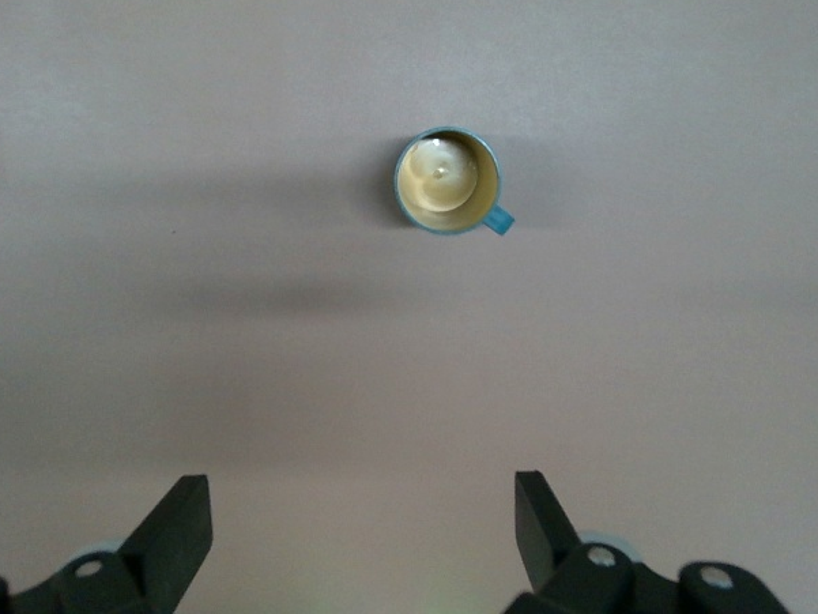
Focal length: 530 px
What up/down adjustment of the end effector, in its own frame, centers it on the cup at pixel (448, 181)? up: 12.2 centimetres
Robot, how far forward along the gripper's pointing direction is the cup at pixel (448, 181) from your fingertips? 34.9 centimetres
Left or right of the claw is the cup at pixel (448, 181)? right
